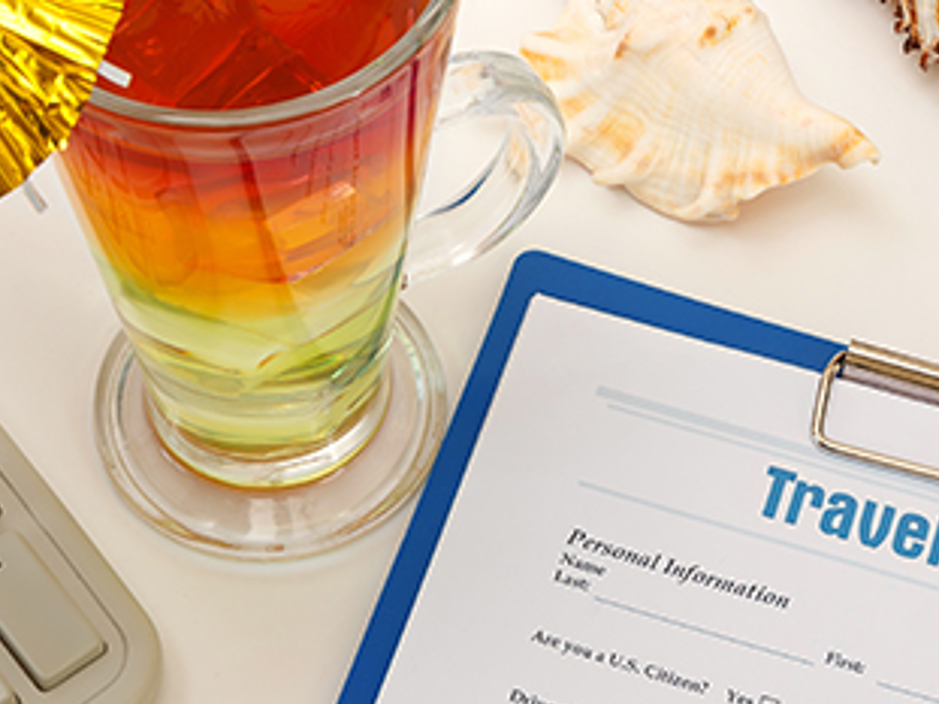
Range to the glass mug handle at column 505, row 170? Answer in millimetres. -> Estimated at 382 millimetres.
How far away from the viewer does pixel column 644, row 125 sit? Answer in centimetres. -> About 43.7 centimetres from the camera.
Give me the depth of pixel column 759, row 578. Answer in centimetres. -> It's roughly 39.7 centimetres from the lens.
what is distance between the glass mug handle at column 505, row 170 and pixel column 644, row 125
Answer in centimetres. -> That's roughly 6.2 centimetres.
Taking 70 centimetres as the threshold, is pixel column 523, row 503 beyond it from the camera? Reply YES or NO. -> NO.
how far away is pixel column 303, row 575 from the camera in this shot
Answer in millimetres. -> 401 millimetres or so.
